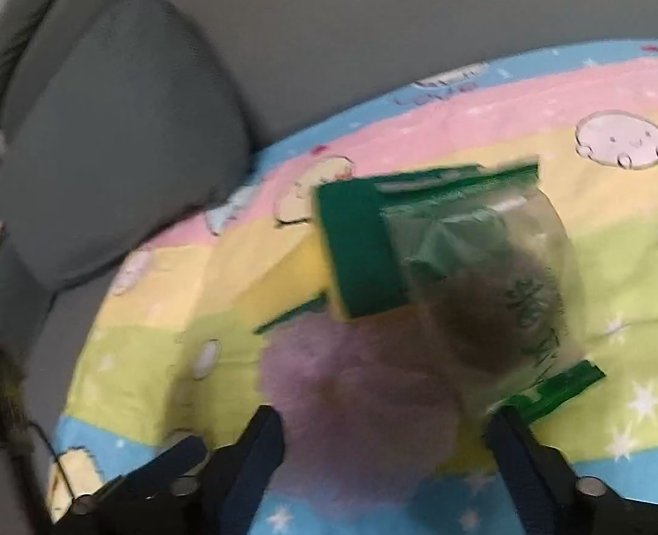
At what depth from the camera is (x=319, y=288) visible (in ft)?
0.596

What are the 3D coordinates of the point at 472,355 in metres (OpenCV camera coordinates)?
(0.051, 0.031, 0.123)

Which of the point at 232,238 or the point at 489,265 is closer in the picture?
the point at 489,265

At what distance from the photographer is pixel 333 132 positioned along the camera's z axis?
46.0cm

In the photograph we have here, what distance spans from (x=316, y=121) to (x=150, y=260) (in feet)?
0.978

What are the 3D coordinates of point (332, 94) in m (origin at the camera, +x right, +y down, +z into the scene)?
(-0.003, -0.243, 0.489)

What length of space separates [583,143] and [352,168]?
0.698 feet

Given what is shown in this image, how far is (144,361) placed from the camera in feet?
1.161

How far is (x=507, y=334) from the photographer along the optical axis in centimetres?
11.7

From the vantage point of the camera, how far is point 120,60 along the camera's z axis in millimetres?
361

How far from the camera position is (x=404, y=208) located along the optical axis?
0.130 meters

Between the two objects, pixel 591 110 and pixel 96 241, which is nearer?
pixel 591 110

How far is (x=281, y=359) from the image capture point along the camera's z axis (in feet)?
0.626

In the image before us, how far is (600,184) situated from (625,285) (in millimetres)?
81

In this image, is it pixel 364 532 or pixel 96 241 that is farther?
pixel 96 241

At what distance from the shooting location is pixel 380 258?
0.518ft

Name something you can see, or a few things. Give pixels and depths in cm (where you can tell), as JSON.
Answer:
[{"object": "clear bag", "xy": [487, 287]}, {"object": "purple puff", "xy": [353, 379], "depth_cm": 16.0}]

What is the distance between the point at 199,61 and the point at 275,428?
1.564 feet
